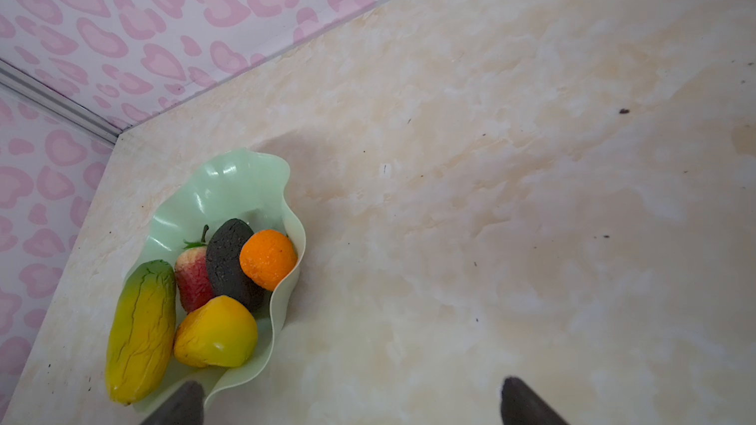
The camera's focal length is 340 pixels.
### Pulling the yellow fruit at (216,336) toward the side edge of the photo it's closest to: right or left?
left

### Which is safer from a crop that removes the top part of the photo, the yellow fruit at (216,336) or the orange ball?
the yellow fruit

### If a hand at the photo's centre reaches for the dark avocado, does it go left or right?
left

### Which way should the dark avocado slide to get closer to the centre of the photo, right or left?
right

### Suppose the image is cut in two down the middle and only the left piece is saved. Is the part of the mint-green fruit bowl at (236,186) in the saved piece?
yes

